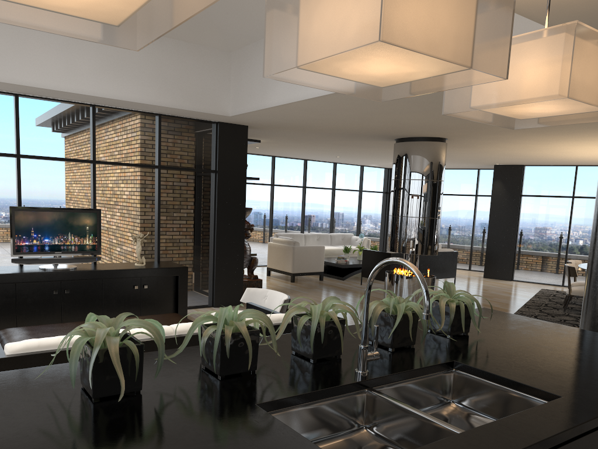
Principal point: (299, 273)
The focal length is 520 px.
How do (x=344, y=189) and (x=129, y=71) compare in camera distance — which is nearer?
(x=129, y=71)

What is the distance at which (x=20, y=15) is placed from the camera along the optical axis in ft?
4.19

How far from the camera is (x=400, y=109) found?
587cm

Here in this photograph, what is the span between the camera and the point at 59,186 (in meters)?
6.43

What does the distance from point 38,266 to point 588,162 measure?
34.3 feet

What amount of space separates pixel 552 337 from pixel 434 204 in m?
5.98

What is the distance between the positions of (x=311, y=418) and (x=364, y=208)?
44.2 feet

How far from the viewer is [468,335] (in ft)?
7.81

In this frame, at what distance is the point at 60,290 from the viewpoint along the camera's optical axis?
234 inches

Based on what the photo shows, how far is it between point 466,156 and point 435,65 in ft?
32.1

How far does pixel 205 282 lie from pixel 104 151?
232 centimetres

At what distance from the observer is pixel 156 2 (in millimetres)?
1311

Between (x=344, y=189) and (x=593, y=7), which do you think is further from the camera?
(x=344, y=189)

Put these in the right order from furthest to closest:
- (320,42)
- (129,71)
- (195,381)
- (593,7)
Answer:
(129,71) → (593,7) → (195,381) → (320,42)

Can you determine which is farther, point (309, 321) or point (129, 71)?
point (129, 71)

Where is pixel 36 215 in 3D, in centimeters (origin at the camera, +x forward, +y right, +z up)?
(589, -300, 67)

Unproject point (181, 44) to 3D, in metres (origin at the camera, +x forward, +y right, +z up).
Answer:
(6.41, -1.46, 2.85)

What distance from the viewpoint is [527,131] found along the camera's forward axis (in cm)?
706

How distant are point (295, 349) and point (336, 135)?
688cm

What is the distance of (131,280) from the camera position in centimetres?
640

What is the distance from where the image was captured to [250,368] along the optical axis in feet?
5.66

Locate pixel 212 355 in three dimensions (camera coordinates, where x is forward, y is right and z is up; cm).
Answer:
(170, -29, -27)

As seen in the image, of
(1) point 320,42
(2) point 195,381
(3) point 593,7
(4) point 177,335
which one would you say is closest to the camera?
(1) point 320,42
